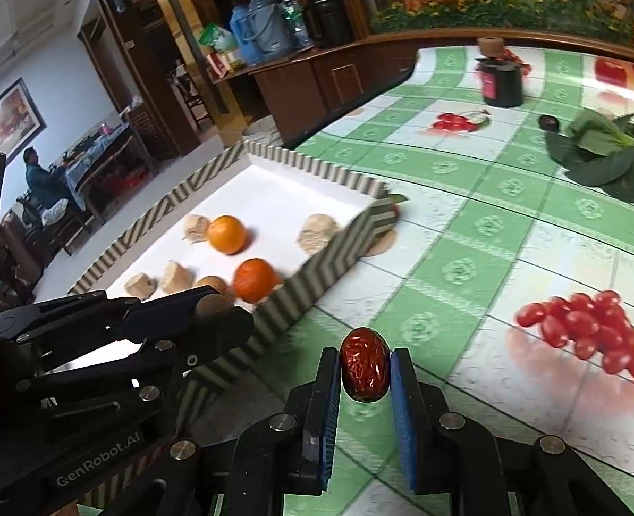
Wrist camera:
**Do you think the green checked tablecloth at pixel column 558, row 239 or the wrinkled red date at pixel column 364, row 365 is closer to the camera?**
The wrinkled red date.

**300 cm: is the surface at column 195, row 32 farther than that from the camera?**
No.

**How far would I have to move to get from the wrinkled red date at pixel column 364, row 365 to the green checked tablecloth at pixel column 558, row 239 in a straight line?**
17 cm.

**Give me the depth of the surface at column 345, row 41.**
119 cm.

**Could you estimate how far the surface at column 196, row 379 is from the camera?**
17 cm.

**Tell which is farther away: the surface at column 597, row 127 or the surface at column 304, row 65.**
The surface at column 304, row 65.

